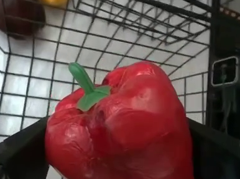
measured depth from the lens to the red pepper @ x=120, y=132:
7 centimeters
